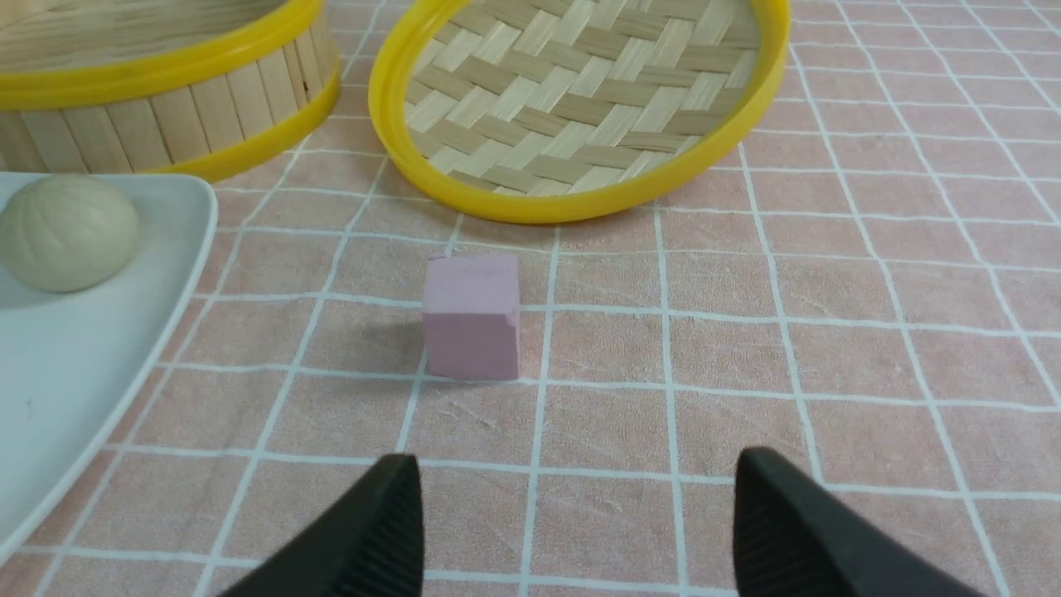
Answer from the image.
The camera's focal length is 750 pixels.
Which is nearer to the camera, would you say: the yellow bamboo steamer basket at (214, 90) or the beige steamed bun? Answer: the beige steamed bun
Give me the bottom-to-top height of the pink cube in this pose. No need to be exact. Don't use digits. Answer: three centimetres
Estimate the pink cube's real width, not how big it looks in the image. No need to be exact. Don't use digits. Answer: three centimetres
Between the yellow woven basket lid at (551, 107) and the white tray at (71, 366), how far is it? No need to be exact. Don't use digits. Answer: twenty-six centimetres
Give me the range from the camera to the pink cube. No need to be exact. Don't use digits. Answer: twenty-seven centimetres
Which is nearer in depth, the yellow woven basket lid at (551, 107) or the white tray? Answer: the white tray
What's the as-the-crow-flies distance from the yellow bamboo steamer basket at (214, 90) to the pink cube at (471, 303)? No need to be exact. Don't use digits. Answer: twenty centimetres
